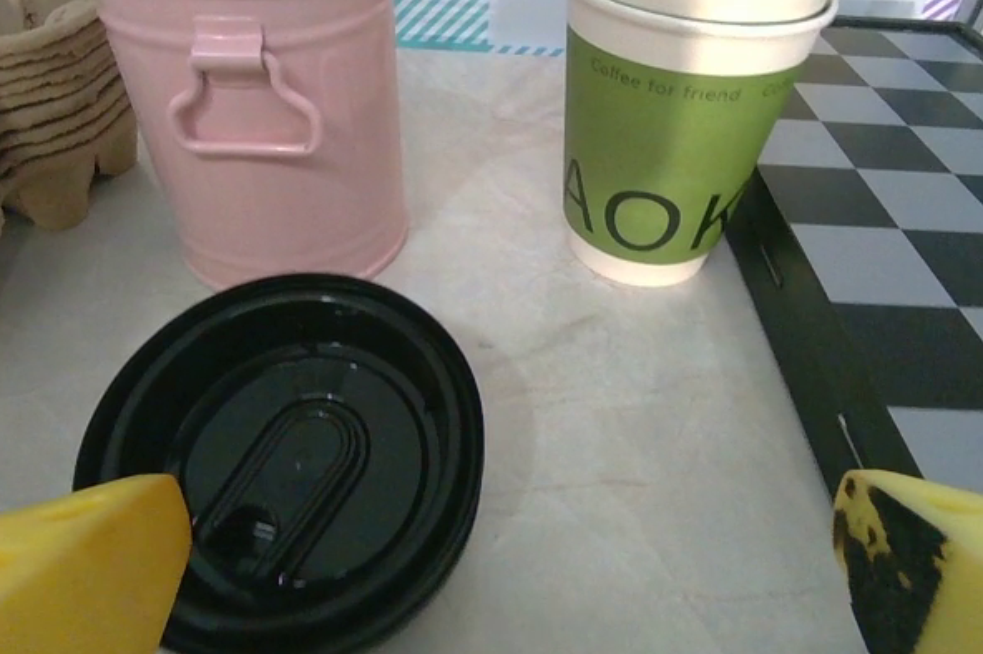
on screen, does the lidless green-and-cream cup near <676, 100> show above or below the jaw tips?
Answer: Above.
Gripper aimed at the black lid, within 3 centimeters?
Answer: No.
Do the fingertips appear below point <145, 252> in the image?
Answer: Yes.
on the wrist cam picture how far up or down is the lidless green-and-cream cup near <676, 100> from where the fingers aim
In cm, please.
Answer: 3 up
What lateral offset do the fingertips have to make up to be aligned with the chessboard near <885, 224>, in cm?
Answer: 14 right
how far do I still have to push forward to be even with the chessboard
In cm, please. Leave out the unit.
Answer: 15
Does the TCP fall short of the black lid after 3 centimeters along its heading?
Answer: Yes.
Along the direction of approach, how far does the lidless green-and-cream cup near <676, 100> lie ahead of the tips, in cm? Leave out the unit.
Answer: 13
